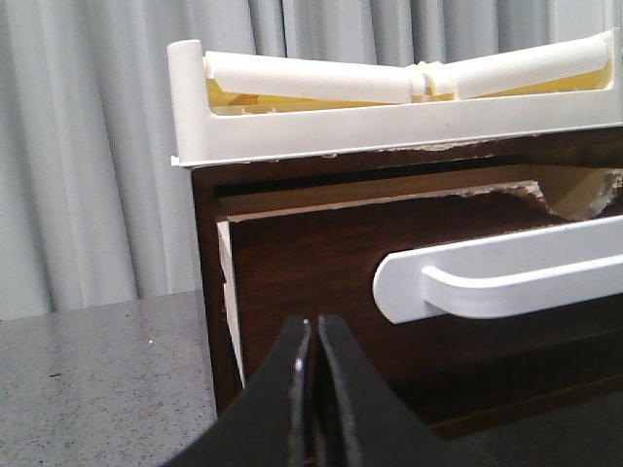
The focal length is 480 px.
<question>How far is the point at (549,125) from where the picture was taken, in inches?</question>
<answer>Close to 13.7 in.</answer>
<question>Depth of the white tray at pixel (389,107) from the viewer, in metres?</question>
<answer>0.315 m, roughly.</answer>
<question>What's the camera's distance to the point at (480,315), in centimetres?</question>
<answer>17.9 cm or so.</answer>
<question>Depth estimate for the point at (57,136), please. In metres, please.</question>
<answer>Maybe 0.725 m.</answer>
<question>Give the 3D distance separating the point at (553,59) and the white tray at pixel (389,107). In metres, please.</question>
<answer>My estimate is 0.131 m.</answer>
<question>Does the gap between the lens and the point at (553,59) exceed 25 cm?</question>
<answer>yep</answer>
